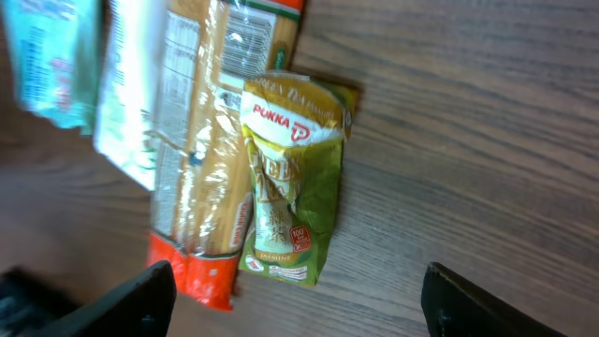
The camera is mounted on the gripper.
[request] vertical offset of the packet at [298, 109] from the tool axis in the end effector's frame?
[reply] 36 mm up
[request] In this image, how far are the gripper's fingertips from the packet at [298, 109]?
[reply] 81 mm
